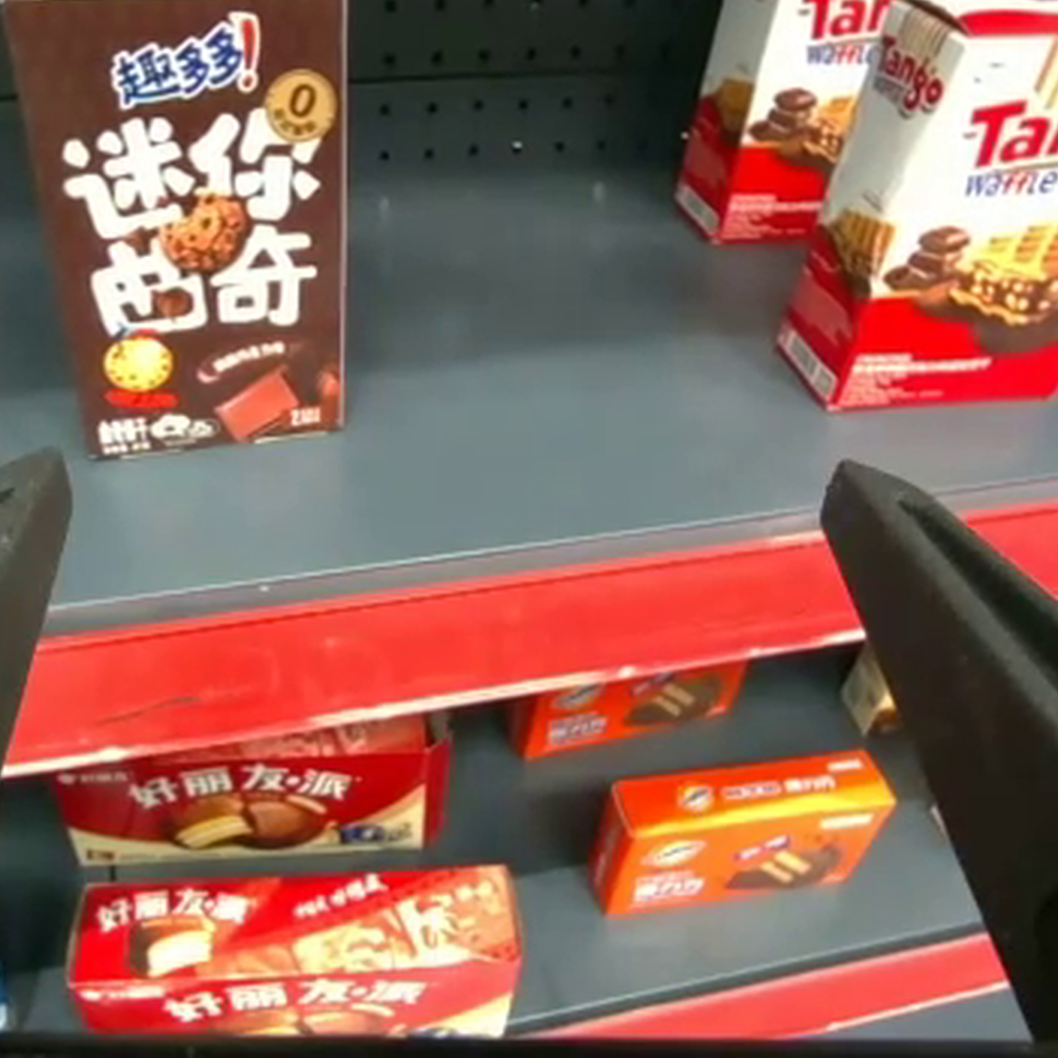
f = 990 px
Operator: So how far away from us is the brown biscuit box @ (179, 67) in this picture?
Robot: 9.4 in
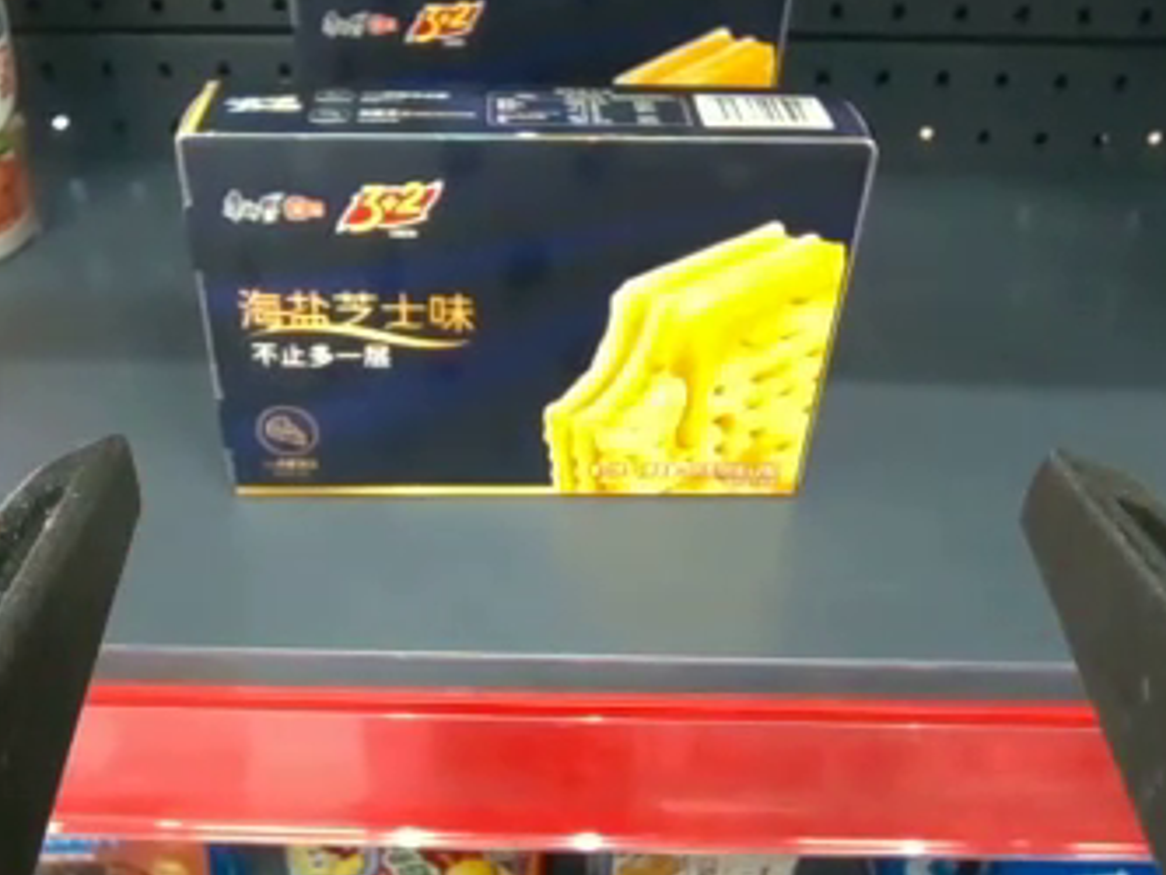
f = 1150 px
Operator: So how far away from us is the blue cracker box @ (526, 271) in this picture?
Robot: 10.9 in
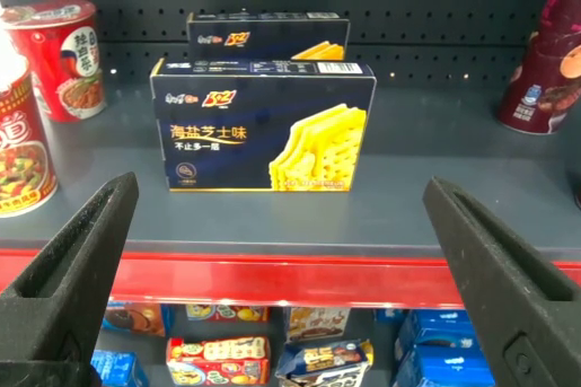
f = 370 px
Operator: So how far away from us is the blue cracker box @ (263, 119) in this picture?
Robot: 10.9 in
